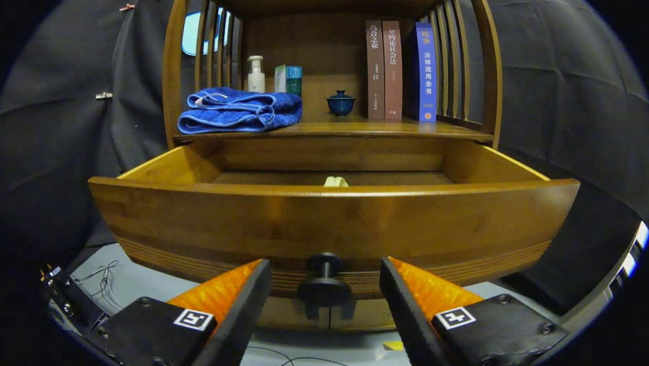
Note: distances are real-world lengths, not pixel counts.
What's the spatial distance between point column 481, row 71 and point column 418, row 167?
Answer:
80.2 centimeters
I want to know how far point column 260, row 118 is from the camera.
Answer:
29.3 centimeters
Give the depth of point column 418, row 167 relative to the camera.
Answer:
42.0 centimeters
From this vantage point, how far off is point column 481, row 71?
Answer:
73.4 centimeters
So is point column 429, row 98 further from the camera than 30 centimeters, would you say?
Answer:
yes
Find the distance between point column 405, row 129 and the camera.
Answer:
32.5 centimeters
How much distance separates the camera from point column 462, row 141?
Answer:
34.2 centimeters
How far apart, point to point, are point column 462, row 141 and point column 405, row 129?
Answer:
11.7 centimeters
